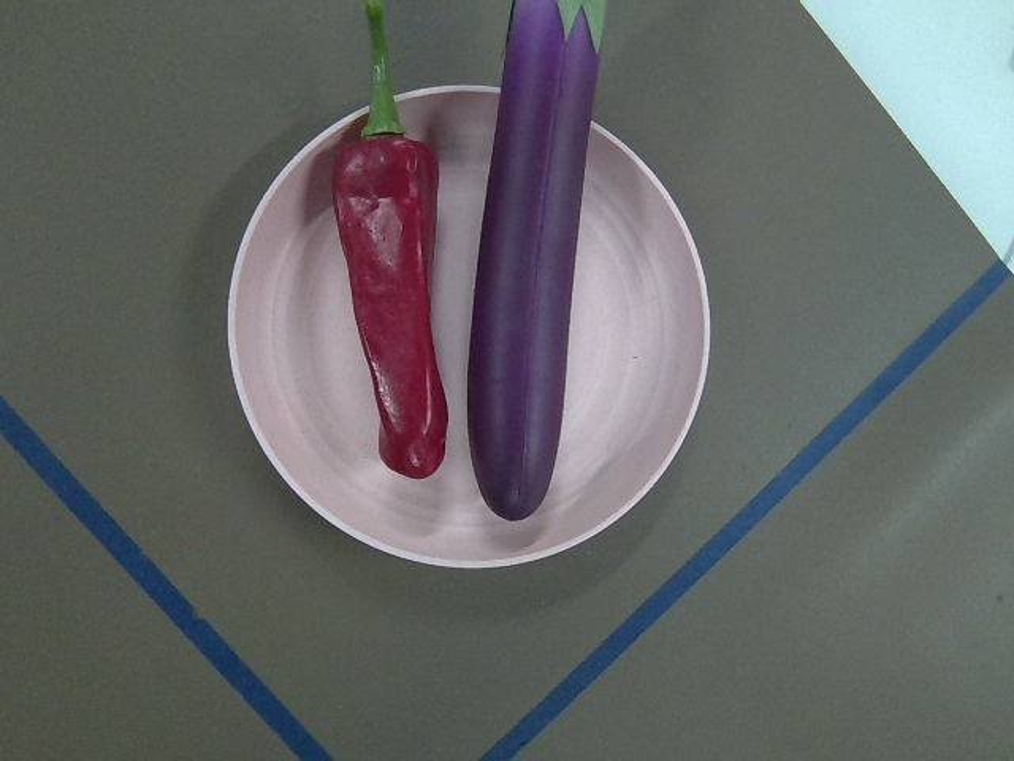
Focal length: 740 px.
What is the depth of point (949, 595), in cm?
35.5
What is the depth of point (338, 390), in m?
0.31
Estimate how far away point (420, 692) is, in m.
0.32
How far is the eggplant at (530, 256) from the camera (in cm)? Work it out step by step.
Real size: about 3.8 cm
Endpoints: (479, 252), (574, 261)
Size in pixels = sqrt((574 - 479)^2 + (261 - 252)^2) = 95 px
Distance from the camera = focal length * real size / size in pixels = 740 * 3.8 / 95 = 29.6 cm
